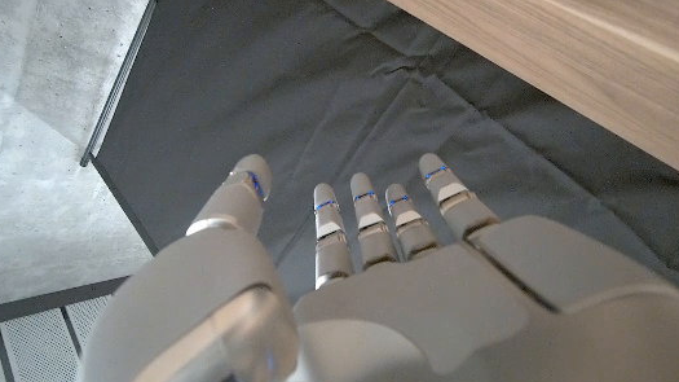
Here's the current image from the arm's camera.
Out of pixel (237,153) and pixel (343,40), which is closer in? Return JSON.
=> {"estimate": "pixel (343,40)"}
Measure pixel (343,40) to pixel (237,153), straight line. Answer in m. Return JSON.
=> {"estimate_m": 0.33}
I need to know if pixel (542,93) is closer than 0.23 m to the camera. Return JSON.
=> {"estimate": false}
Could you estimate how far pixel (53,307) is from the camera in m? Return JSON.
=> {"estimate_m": 1.18}
